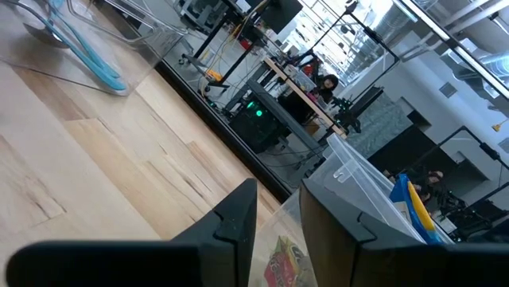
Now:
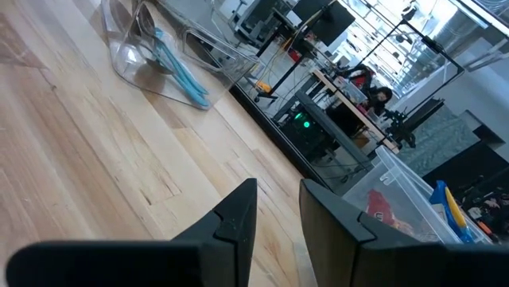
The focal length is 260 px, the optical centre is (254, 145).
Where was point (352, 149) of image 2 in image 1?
[304, 136]
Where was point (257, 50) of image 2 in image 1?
[206, 37]
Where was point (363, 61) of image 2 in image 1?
[311, 49]
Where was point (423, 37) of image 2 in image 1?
[365, 28]
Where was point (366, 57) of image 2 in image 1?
[314, 47]
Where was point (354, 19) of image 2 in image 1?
[302, 7]
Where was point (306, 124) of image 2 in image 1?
[259, 113]
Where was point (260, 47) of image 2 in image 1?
[209, 33]
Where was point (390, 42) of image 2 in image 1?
[335, 33]
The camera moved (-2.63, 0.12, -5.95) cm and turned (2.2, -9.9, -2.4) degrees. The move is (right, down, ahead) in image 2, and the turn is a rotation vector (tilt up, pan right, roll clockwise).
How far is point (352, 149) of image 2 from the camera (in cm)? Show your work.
Match in image 1: (304, 136)
Lens distortion: small
Corrected for the turn = (304, 136) rotated by (-2.2, 9.9, 2.4) degrees = (353, 149)
Disparity in x = 353 - 352 = 1 px, too small to triangulate
Depth by eye ≈ 296.5 cm
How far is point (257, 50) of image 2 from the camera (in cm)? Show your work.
Match in image 1: (206, 37)
Lens distortion: small
Corrected for the turn = (206, 37) rotated by (-2.2, 9.9, 2.4) degrees = (256, 49)
Disparity in x = 256 - 257 = -1 px, too small to triangulate
Depth by eye ≈ 360.2 cm
